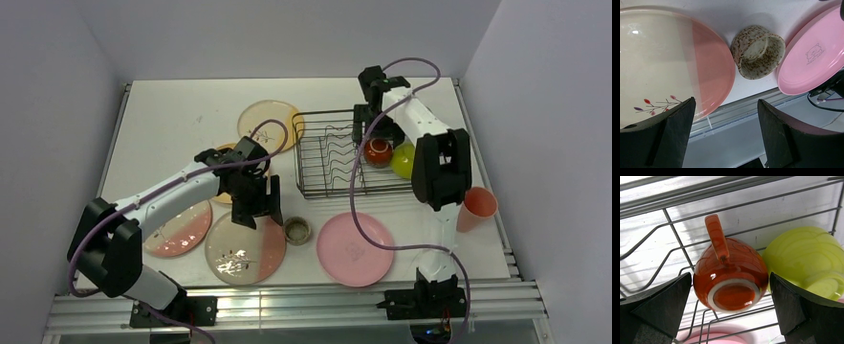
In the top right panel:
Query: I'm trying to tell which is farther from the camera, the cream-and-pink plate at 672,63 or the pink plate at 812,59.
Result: pink plate
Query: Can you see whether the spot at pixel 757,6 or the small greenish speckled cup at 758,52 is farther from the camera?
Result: small greenish speckled cup at 758,52
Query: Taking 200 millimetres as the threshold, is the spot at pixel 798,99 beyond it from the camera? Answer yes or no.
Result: Yes
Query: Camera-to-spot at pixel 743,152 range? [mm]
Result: 573
